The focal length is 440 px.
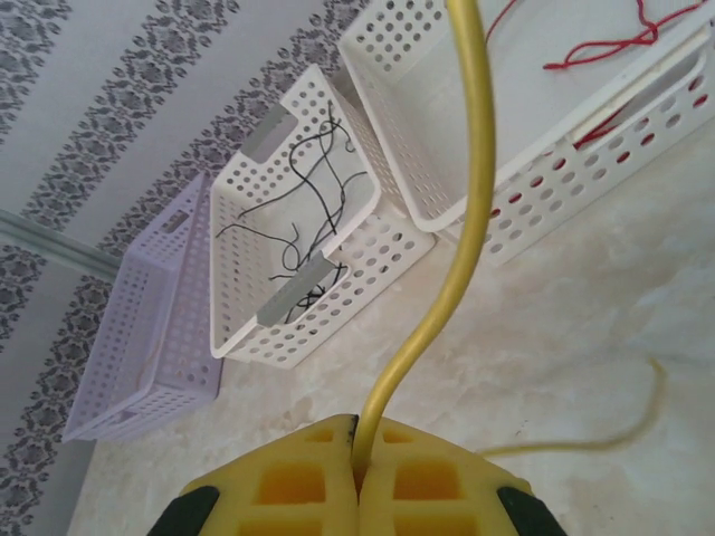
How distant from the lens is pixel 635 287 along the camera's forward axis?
0.242 m

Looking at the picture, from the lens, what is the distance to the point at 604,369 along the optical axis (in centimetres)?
23.5

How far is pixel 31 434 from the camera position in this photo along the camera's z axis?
0.709 metres

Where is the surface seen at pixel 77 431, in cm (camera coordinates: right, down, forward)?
(-35.1, 19.9, 54.4)

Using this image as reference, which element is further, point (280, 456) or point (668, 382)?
point (668, 382)

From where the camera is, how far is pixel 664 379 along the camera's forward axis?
0.214 meters

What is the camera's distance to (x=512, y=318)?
28.7 centimetres

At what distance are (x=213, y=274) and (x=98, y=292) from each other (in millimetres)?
575

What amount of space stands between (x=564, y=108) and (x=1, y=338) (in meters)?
0.885

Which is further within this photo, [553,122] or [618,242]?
[553,122]

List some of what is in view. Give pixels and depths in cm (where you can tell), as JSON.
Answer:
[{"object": "yellow cable", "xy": [469, 223]}, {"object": "loose yellow stretch", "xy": [630, 436], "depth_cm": 21.4}]

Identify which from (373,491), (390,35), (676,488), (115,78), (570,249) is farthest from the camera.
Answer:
(115,78)

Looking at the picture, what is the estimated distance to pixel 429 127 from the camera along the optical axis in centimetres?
43.0

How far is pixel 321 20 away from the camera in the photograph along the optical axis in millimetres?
523

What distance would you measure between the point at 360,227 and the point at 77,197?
668mm

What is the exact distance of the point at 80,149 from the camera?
0.677m

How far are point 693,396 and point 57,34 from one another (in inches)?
28.11

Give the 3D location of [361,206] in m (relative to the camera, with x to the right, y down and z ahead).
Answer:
(0.004, -0.069, 0.457)
